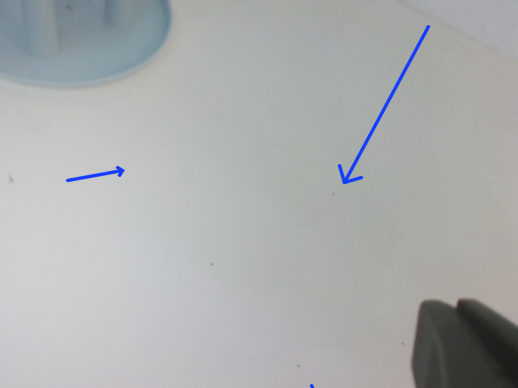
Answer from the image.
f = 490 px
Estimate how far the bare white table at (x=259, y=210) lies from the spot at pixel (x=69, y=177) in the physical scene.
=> 13.2 centimeters.
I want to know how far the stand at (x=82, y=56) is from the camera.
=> 38.5 centimeters.
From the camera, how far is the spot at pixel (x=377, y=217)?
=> 38.8 centimeters.
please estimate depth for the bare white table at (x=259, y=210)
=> 36.0 centimeters.
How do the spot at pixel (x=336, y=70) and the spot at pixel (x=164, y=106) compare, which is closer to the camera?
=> The spot at pixel (x=164, y=106).
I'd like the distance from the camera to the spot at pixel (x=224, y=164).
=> 37.3 centimeters.
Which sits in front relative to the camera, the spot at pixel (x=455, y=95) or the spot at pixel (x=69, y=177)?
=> The spot at pixel (x=69, y=177).
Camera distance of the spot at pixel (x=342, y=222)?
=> 37.6 centimeters.
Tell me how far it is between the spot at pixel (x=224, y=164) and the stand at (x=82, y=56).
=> 14.0 centimeters.
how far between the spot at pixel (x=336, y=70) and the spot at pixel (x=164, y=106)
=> 17.7 centimeters.
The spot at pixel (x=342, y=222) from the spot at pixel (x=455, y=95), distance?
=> 21.9 centimeters.
